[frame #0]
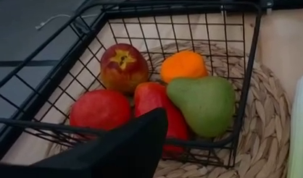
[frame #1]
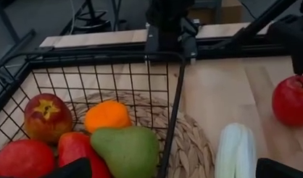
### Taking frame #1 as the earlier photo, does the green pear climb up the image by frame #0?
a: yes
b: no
a

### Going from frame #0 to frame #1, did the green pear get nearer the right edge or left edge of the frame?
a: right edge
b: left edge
b

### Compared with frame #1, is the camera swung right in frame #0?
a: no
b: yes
a

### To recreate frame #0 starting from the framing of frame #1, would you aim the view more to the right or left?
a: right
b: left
b

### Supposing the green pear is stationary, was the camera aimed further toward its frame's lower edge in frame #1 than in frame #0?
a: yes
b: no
b

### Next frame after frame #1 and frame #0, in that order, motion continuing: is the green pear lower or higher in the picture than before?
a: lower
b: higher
b

